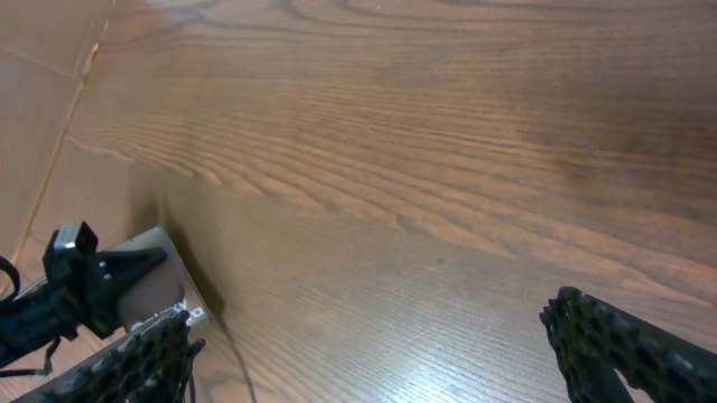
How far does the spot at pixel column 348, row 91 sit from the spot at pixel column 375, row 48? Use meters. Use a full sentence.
Measured in 3D, the distance from the spot at pixel column 375, row 48 to the spot at pixel column 348, row 91 is 0.052 m.

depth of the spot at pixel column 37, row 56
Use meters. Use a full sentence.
By my estimate, the spot at pixel column 37, row 56 is 0.683 m from the camera.

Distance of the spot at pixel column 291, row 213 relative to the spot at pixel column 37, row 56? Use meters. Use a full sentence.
The segment joining the spot at pixel column 37, row 56 and the spot at pixel column 291, row 213 has a length of 0.677 m.

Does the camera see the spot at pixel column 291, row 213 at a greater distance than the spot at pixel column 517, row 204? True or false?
True

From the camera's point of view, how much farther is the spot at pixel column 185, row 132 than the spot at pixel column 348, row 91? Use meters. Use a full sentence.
Along the optical axis, the spot at pixel column 185, row 132 is offset behind the spot at pixel column 348, row 91 by 0.131 m.

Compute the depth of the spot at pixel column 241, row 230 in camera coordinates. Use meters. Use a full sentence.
From the lens, the spot at pixel column 241, row 230 is about 0.415 m away.

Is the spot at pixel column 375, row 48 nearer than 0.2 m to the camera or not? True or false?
False

